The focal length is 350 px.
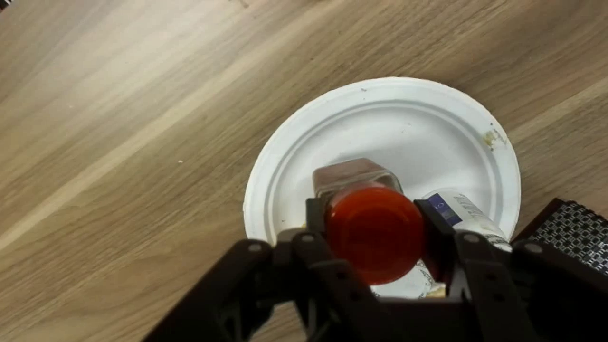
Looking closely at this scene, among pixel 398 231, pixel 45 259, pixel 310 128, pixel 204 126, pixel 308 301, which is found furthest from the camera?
pixel 45 259

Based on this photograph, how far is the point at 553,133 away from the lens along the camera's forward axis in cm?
27.5

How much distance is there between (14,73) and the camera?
26.0 cm

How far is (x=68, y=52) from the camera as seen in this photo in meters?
0.256

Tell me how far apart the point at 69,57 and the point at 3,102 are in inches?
2.60

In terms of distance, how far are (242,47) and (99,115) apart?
12.4 centimetres

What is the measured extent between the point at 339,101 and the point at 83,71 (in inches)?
7.55

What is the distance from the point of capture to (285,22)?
0.249 meters

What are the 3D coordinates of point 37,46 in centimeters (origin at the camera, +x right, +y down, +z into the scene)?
(-19.6, -9.3, 25.4)

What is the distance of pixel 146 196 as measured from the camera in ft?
0.963

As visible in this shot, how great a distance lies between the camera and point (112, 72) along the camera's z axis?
0.854 feet

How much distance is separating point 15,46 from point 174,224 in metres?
0.175

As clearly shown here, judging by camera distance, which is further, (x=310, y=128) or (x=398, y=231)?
(x=310, y=128)

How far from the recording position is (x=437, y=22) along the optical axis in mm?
248

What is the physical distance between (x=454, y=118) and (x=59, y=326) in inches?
15.92

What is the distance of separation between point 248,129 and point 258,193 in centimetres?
5.1

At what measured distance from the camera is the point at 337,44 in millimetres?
254

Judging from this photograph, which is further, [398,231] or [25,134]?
[25,134]

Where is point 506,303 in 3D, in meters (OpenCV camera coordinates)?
(0.049, 0.032, 0.086)

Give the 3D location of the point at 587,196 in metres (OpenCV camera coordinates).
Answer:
(0.237, 0.019, 0.294)

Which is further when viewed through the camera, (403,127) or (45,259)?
(45,259)

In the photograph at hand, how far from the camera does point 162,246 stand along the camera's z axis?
30.9cm

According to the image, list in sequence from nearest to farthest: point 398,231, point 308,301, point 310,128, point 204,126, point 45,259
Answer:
point 308,301 → point 398,231 → point 310,128 → point 204,126 → point 45,259
